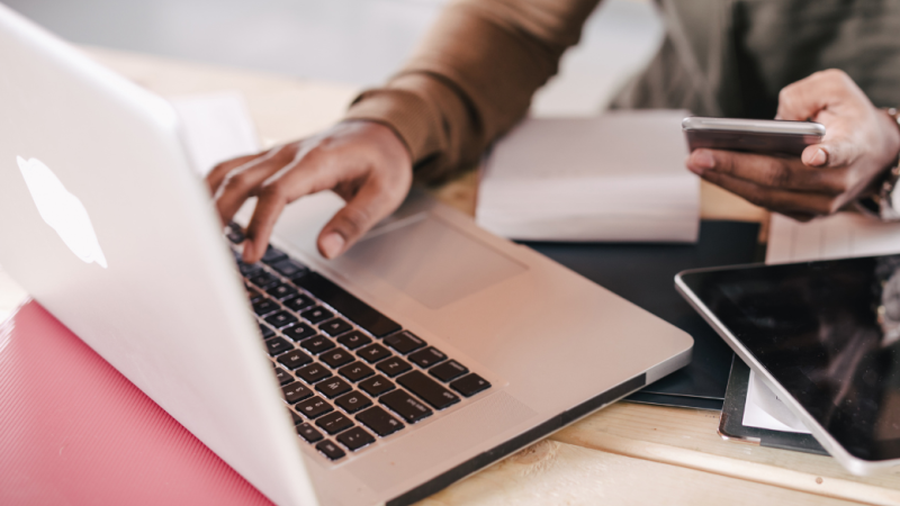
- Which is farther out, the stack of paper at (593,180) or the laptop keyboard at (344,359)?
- the stack of paper
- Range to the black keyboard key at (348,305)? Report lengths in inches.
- around 31.6 in
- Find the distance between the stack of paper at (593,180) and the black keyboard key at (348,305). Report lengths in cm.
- around 28.8 cm
